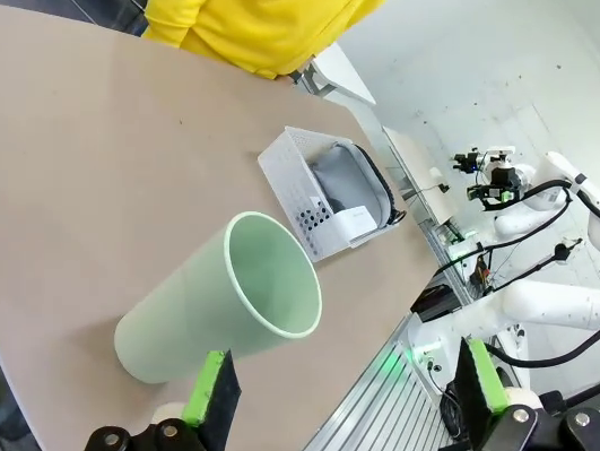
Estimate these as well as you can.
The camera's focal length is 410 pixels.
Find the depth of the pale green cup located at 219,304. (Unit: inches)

Approximately 9.0in.

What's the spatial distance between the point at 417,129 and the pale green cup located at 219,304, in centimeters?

Roughly 361.9cm.

